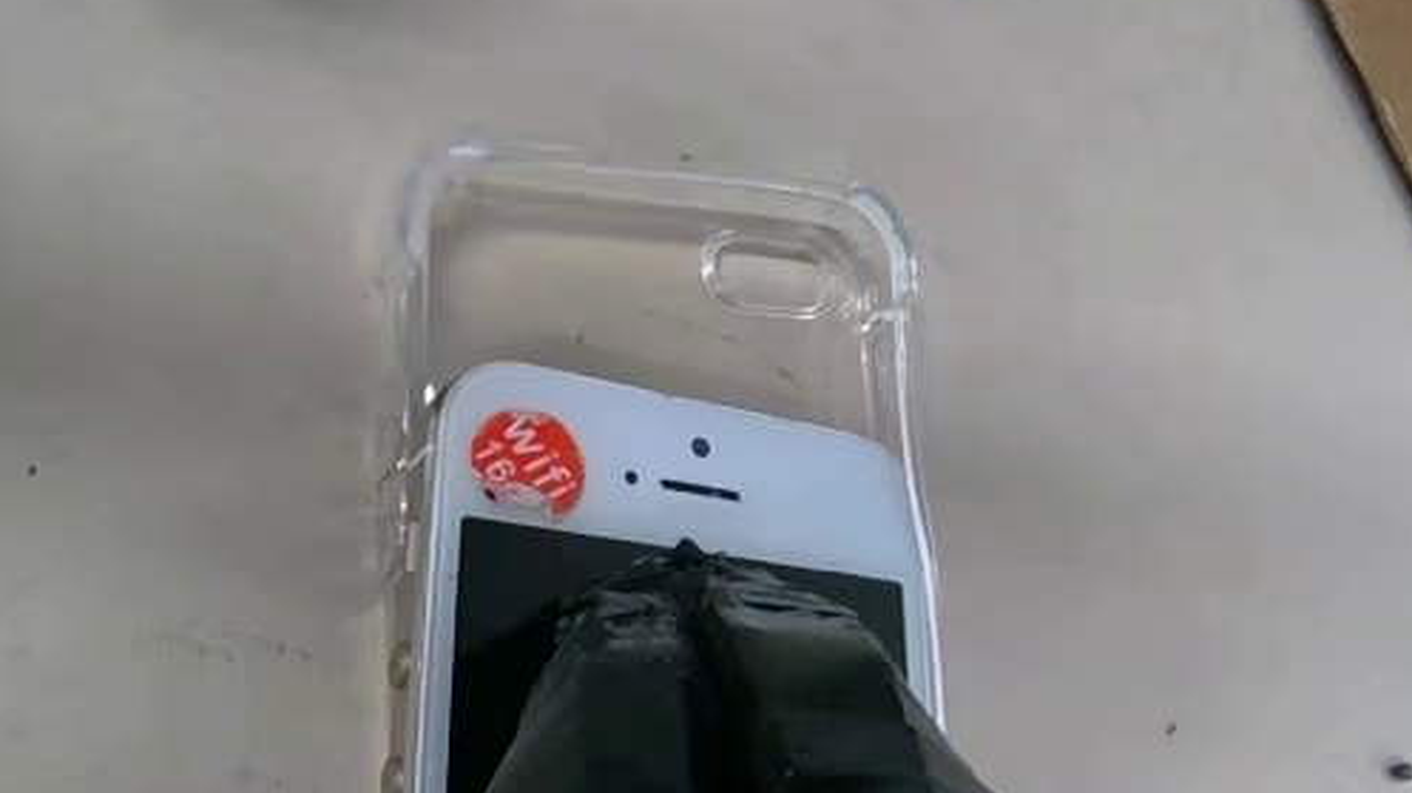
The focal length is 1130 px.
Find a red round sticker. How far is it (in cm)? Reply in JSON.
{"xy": [524, 453], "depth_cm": 10.6}
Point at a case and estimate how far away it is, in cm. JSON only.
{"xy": [745, 291], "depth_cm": 13.0}
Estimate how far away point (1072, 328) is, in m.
0.144
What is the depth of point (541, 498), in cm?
10.6
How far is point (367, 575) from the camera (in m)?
0.104
